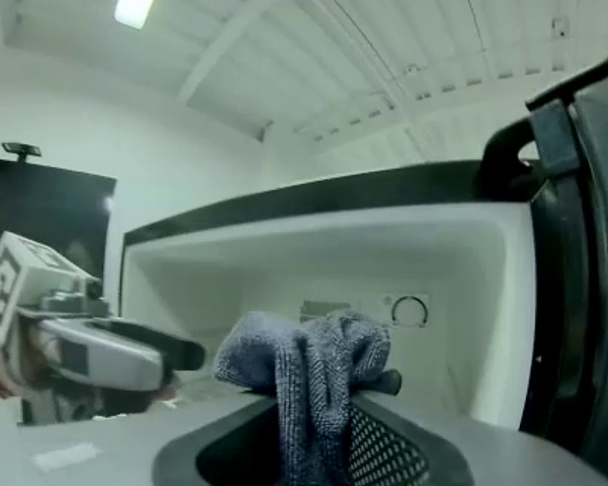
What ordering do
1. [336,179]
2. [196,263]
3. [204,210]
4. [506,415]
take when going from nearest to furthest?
[506,415] → [336,179] → [204,210] → [196,263]

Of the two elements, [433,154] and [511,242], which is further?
[433,154]

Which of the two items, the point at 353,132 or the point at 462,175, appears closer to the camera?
the point at 462,175

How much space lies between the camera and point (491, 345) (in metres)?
0.08

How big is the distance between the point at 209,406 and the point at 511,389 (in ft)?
0.40

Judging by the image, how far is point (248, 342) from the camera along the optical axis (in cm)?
9.0

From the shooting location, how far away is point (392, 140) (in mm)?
2530

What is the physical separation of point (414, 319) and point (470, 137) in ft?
9.34

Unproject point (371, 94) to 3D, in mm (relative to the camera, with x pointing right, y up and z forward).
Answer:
(602, 1399, 1946)

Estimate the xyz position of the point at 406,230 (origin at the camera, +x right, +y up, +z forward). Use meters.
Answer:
(0.049, 0.007, 0.104)

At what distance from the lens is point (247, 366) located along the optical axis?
89mm

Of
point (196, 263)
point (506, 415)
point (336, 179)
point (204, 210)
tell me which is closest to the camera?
point (506, 415)

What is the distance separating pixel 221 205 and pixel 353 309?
0.23 meters

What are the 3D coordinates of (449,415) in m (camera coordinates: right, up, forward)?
(0.053, -0.062, 0.060)

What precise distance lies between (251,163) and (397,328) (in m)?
2.37

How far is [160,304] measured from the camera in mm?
289

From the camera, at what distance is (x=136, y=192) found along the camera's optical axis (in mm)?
1541

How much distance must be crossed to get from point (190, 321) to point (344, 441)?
1.056ft

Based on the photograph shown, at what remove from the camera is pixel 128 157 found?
1520 millimetres

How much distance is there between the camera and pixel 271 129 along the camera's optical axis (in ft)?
7.85

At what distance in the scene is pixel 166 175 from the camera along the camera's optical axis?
1725 mm

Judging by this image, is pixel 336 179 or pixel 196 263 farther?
pixel 196 263

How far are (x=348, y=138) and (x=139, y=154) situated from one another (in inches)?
78.58
